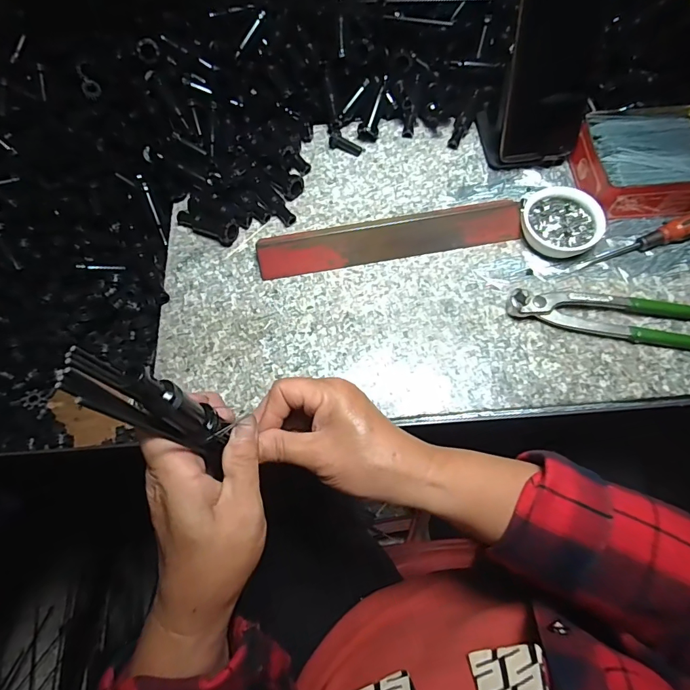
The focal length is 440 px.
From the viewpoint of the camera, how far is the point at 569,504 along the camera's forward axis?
27.7 cm

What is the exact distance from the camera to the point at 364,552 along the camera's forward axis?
1.670 ft

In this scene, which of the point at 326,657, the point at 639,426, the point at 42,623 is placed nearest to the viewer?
the point at 326,657

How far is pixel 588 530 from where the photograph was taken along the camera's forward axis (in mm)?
274

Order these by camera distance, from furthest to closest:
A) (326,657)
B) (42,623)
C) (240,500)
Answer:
(42,623), (326,657), (240,500)

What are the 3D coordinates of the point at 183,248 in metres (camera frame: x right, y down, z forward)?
(-0.170, -0.102, 0.455)

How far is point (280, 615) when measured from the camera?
46.0 centimetres

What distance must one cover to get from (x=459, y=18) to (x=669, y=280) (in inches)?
14.13

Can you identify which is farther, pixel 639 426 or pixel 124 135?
pixel 639 426

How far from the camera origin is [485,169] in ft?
1.556

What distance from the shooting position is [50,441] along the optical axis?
15.80 inches

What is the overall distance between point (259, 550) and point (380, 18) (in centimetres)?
52.5

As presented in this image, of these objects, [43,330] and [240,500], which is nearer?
[240,500]

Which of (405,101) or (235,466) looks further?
(405,101)

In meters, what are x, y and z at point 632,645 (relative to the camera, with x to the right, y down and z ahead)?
(0.179, 0.187, 0.284)

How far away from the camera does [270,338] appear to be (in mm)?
411

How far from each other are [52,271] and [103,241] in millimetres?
59

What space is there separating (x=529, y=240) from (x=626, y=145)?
13.7cm

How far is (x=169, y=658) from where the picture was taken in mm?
242

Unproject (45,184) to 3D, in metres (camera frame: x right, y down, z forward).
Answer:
(-0.312, -0.168, 0.447)

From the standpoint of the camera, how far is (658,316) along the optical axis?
399mm

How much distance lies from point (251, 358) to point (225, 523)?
7.31 inches

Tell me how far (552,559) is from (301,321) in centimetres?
26.8
